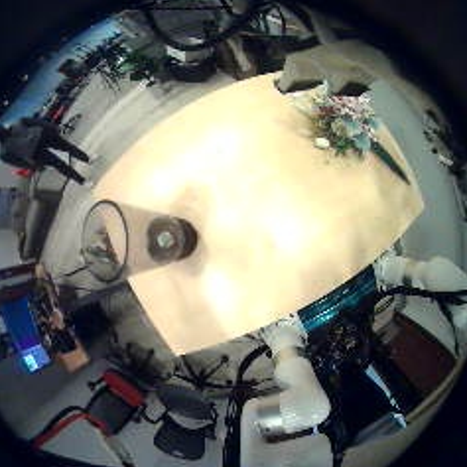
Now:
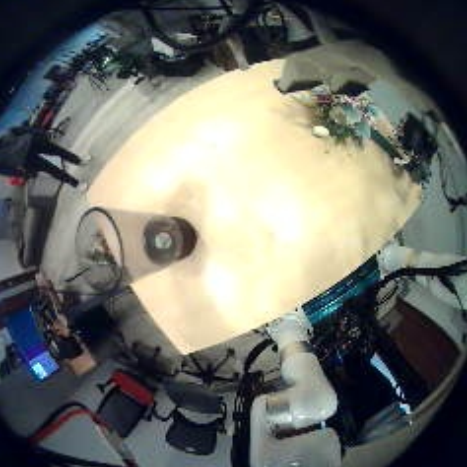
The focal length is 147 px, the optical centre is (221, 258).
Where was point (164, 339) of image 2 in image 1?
[159, 341]
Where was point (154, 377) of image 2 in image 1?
[146, 379]
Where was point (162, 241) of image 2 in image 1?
[164, 240]
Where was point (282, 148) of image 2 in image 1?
[285, 158]
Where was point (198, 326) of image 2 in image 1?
[193, 327]
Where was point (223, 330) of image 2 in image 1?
[220, 331]
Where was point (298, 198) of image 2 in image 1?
[298, 206]
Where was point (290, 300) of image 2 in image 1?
[287, 305]
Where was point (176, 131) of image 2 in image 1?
[184, 135]
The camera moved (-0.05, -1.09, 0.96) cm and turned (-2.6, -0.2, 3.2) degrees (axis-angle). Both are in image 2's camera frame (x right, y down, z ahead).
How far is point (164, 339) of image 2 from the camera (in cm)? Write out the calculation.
Same point in image 1: (159, 341)
Lens distortion: too large to triangulate
Estimated depth ≈ 143.0 cm
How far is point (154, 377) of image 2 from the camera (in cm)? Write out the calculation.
Same point in image 1: (146, 379)
Lens distortion: too large to triangulate
Estimated depth ≈ 151.3 cm
